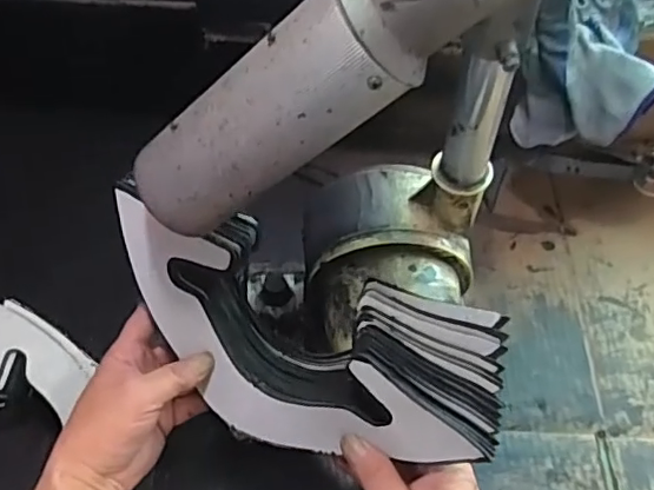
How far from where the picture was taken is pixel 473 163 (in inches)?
16.98

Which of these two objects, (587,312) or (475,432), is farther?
(587,312)

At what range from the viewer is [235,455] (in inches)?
22.85

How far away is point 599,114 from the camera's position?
598 mm

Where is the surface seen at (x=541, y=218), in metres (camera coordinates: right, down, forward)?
(0.235, -0.029, 0.732)

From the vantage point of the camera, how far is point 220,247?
1.354 ft

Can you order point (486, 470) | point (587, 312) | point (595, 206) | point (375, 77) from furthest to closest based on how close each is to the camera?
point (595, 206) > point (587, 312) > point (486, 470) > point (375, 77)

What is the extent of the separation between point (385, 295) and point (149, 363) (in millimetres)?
174

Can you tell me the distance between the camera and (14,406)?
57.4 centimetres

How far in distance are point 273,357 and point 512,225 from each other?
1.220ft

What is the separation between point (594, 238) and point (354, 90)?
501mm

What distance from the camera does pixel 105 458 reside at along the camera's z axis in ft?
1.300

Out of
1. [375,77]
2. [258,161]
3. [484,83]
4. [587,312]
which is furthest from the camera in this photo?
[587,312]

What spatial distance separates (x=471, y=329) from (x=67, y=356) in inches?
13.88

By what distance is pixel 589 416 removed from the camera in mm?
606

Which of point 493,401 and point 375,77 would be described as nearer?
point 375,77

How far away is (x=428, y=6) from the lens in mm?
280

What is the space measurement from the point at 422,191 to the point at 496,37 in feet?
0.500

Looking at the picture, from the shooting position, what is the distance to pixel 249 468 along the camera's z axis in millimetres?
578

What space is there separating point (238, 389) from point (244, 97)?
8.30 inches

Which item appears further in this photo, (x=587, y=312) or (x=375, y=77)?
(x=587, y=312)

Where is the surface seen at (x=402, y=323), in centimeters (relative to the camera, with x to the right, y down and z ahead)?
(4.4, 4.6, 38.9)

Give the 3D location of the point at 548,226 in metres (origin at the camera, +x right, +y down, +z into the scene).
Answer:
(0.241, -0.020, 0.726)
